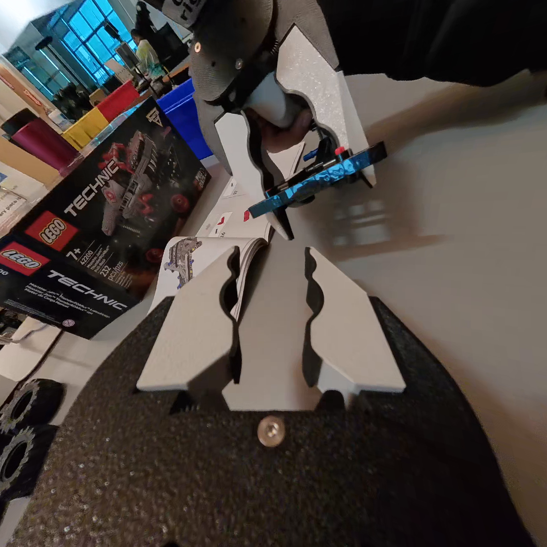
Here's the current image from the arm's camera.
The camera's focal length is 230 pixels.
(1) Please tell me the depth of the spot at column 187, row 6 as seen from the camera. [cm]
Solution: 14.6
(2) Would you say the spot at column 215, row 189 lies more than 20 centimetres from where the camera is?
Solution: Yes.
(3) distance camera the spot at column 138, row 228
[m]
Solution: 0.306
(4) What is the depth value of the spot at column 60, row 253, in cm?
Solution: 23.5
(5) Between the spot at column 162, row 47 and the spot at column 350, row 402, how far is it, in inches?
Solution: 203.7
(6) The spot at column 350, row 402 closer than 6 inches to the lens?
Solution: Yes.
